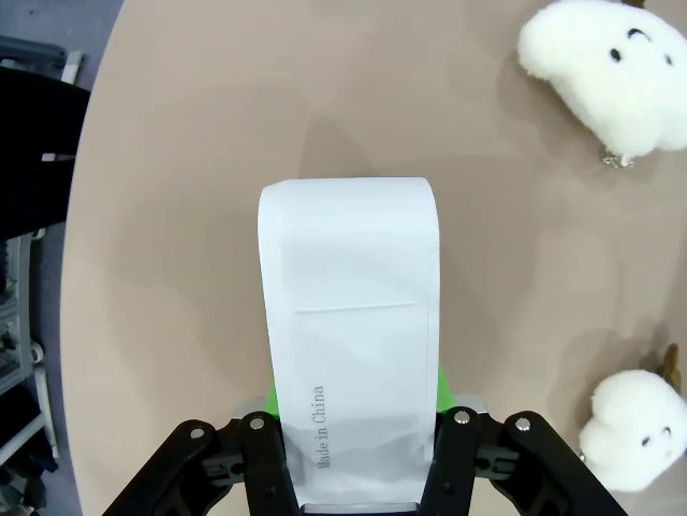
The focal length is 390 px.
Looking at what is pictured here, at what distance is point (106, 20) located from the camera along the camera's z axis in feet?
2.817

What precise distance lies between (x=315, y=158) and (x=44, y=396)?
1436 millimetres

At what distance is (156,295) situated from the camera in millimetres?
179

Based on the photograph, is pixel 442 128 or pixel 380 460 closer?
pixel 380 460

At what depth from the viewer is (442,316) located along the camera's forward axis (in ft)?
0.597

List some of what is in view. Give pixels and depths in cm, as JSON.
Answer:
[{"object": "clock", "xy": [349, 324], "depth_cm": 10.1}]

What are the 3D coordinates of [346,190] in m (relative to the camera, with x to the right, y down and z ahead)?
(-0.001, -0.023, 0.099)

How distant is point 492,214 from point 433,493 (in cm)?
13.1

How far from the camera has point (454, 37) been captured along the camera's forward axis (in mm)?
153

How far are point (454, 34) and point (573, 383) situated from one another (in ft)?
0.640

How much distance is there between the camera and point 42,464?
3.407 ft

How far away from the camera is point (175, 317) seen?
182 millimetres

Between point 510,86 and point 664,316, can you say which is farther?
point 664,316

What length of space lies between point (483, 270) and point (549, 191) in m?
0.051

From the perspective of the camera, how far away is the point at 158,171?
16.6cm

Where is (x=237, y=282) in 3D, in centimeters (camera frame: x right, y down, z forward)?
(-5.4, 0.2, 17.8)

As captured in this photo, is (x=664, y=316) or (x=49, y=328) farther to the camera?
(x=49, y=328)

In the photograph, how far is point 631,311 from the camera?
0.598 ft
